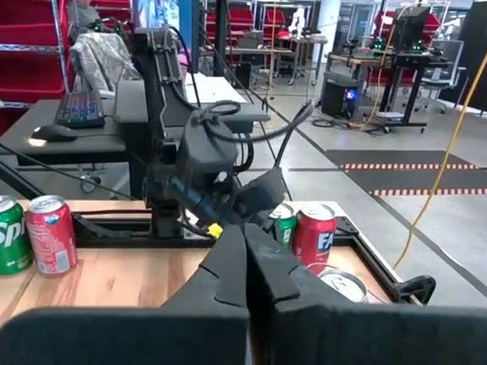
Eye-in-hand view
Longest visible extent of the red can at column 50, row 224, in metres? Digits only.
0.128
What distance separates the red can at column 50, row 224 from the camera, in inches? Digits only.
19.7
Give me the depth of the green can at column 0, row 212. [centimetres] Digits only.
49.2
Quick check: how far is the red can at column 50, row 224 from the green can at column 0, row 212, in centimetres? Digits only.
7.5
